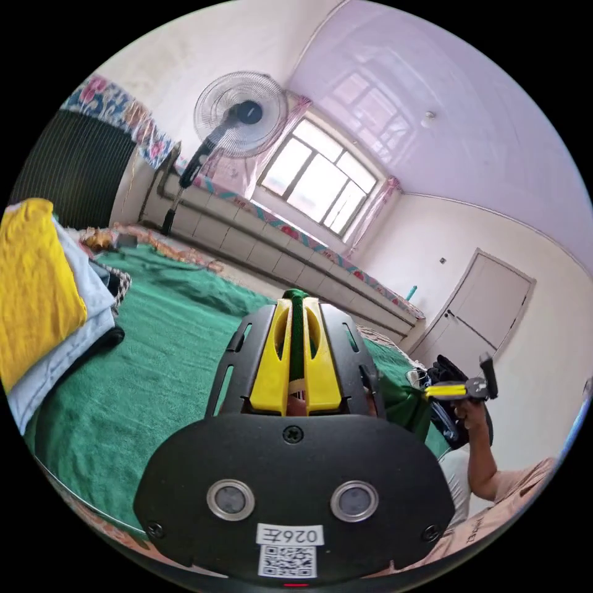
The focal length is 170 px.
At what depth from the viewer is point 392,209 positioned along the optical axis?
361.3cm

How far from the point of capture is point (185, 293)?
0.51 meters

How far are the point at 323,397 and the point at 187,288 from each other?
0.61 m

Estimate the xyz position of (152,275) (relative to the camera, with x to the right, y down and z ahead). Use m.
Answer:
(-0.491, -0.086, 0.459)

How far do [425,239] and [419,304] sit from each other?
1386mm

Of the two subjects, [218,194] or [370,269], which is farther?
[370,269]

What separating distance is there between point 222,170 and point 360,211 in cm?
308.8

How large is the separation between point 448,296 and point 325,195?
9.899 feet

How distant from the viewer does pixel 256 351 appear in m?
0.08

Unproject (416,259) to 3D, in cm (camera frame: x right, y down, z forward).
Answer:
(235.0, -83.4, 295.1)

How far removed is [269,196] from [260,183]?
0.30 m

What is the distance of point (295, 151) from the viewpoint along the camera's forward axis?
8.512 ft

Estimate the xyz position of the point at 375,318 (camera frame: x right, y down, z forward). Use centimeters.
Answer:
(102.7, 22.4, 218.5)

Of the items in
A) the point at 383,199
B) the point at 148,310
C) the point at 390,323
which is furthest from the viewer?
the point at 383,199

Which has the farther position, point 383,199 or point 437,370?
point 383,199

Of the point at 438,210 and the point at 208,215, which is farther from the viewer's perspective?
the point at 438,210

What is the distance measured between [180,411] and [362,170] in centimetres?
456.1

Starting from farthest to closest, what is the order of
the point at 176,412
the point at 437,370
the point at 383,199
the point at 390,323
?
the point at 383,199 > the point at 390,323 > the point at 437,370 > the point at 176,412

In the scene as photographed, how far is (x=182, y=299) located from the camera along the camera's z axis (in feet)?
1.58

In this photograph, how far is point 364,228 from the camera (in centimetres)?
350.9

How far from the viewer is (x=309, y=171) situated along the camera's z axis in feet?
9.42

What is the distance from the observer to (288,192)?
9.769ft

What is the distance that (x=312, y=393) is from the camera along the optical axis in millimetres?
66
